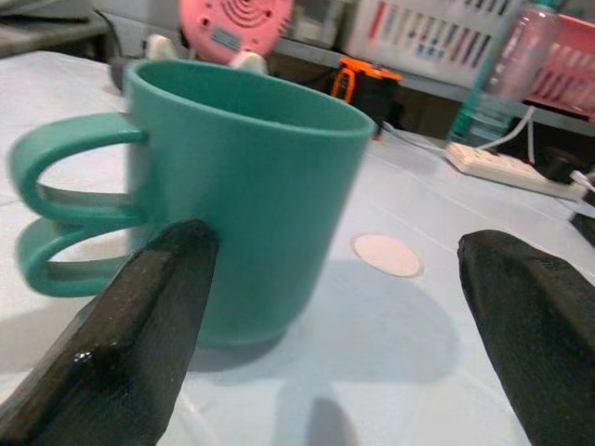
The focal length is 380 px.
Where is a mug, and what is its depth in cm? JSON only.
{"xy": [252, 185], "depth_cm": 10.1}
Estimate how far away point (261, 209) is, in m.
0.105
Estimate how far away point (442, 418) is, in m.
0.146
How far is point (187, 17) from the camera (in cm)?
45.2
